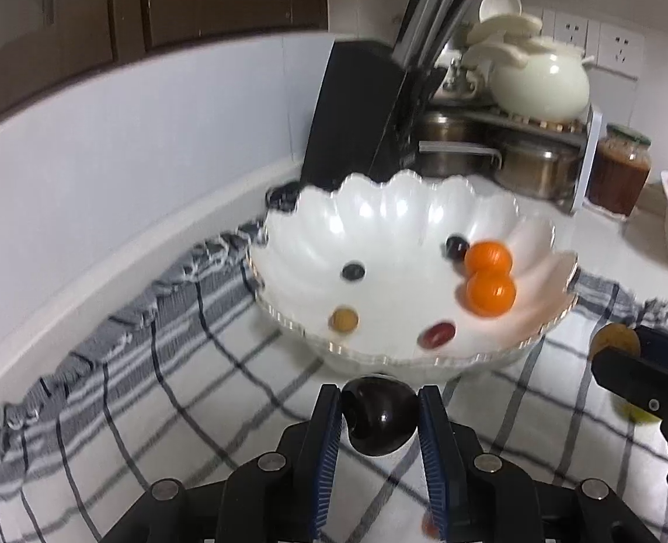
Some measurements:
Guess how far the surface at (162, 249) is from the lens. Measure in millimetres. The surface at (162, 249) sits about 388 millimetres away.
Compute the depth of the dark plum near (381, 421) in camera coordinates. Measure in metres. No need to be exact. I'd estimate 0.11 metres.
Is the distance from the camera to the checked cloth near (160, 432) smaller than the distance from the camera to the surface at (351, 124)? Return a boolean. true
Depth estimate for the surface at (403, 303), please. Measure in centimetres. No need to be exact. Estimated at 32 centimetres.
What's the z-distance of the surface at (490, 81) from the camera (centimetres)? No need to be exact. Around 44 centimetres.
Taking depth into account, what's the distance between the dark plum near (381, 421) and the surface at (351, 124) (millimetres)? Roughly 390 millimetres.
